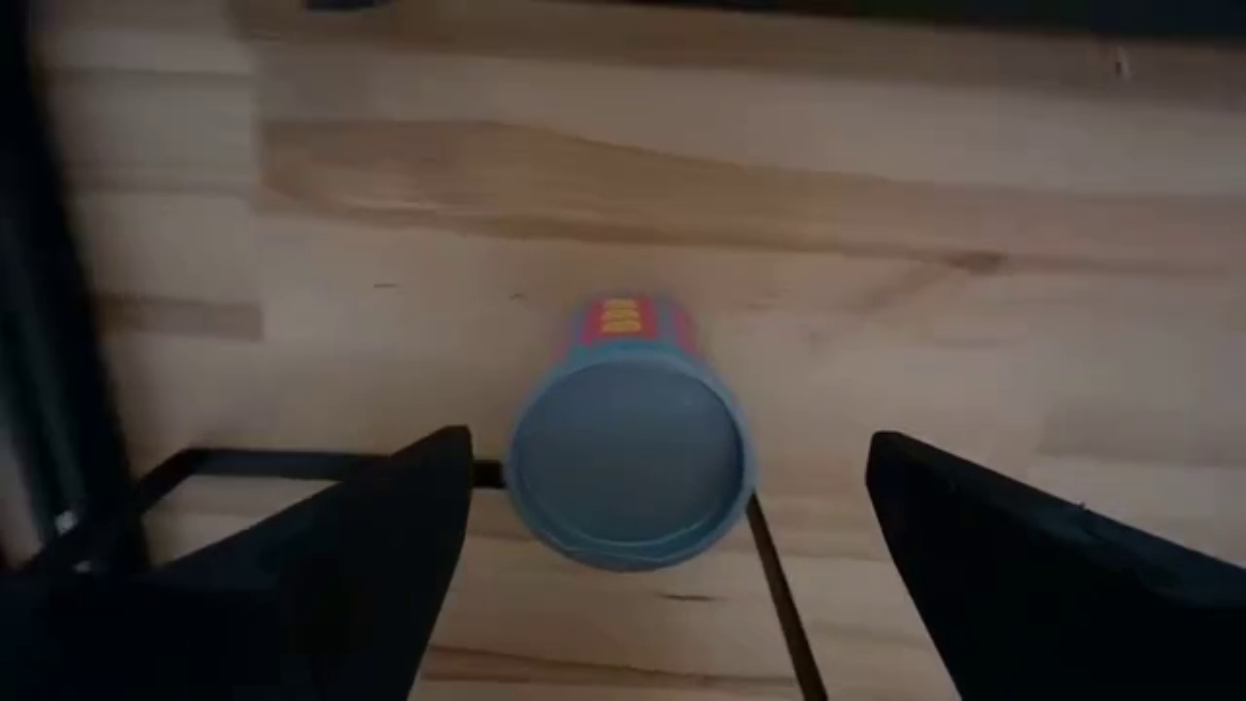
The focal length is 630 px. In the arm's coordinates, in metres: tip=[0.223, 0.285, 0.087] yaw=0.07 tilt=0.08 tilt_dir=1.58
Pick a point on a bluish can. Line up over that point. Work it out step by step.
Bluish can: pixel (629, 460)
Going straight down, the gripper lands at: (670, 391)
Error right in the image ≈ -0.009 m
Error up in the image ≈ -0.018 m
Image right, in the arm's axes = (cos(yaw), sin(yaw)) = (cos(0.07), sin(0.07)) = (0.998, 0.070)
Image up, in the arm's axes = (-sin(yaw), cos(yaw)) = (-0.070, 0.998)
Move = error right × image right + error up × image up = -0.009 × (0.998, 0.070) + (-0.018) × (-0.070, 0.998) = (-0.008, -0.019) m
New position = tip + move = (0.223, 0.285) + (-0.008, -0.019) = (0.215, 0.266) m
Length of the move = √((-0.008)² + (-0.019)²) = 0.021 m
Lined up to begin with (within 0.02 m)? 0.021 ≥ 0.02, so no
